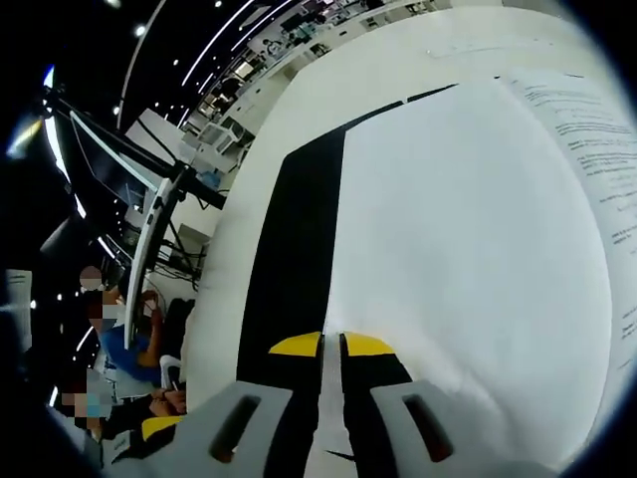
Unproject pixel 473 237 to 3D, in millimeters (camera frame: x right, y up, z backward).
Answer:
(79, 4, -94)

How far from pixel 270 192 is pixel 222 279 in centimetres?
13.7

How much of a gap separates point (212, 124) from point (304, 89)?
263.3cm

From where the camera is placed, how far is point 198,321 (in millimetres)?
279

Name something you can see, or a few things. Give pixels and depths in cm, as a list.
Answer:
- white page (468,229): 9.7 cm
- folder (290,259): 18.7 cm

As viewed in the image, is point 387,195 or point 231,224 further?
point 231,224

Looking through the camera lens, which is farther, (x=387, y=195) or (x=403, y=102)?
(x=403, y=102)

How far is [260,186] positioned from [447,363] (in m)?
0.313

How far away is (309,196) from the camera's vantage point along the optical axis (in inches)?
8.20

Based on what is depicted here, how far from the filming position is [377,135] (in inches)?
7.05

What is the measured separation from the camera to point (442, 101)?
141mm

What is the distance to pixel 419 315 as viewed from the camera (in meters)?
0.099

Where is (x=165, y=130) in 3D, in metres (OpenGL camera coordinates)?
(-3.263, 2.296, -2.846)

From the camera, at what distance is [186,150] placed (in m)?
2.784

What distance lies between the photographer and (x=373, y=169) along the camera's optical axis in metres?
0.165

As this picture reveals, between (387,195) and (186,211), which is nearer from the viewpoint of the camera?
(387,195)

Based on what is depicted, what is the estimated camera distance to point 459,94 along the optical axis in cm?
12.9

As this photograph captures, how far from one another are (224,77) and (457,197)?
5.751 m
